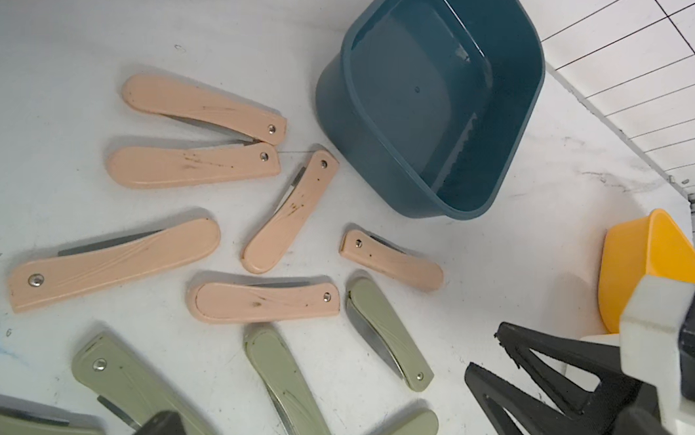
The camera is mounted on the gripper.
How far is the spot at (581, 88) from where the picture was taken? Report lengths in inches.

Roughly 23.7 in from the viewpoint.

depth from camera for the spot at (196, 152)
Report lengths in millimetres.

Around 277 mm.

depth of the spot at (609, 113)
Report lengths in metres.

Roughly 0.635 m from the viewpoint.

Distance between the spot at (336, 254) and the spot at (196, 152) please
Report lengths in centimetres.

Roughly 11.8 cm in a straight line.

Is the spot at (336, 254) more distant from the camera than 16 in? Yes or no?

No.

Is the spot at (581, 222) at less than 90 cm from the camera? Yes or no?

Yes.

